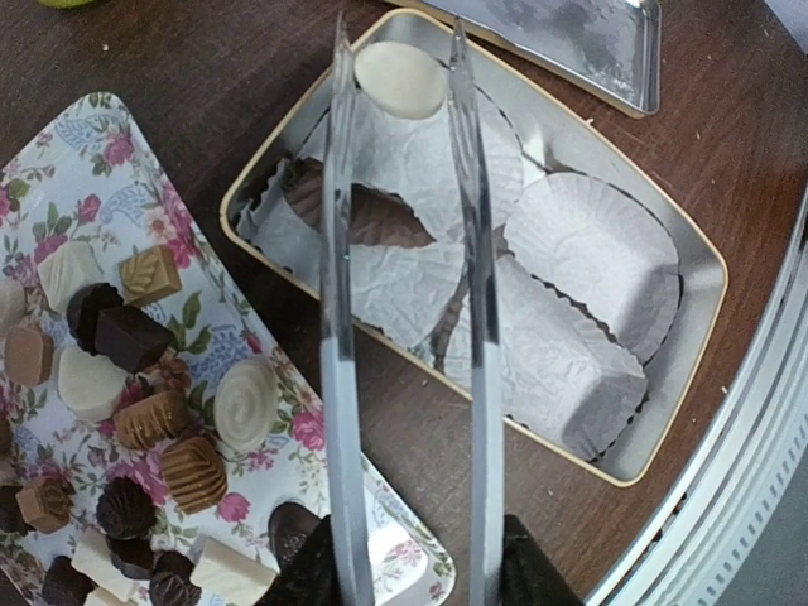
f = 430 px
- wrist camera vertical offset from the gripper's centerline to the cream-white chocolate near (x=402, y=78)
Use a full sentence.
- The tool-frame vertical offset from the gripper line to the cream-white chocolate near (x=402, y=78) comes out to 104 millimetres up.
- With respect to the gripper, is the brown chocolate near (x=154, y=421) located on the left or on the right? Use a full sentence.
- Relative to the gripper, the brown chocolate near (x=154, y=421) is on the left.
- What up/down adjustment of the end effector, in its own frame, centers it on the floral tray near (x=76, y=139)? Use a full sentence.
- In gripper coordinates, the vertical delta from the gripper's pointing axis to the floral tray near (x=76, y=139) is 103 millimetres up.
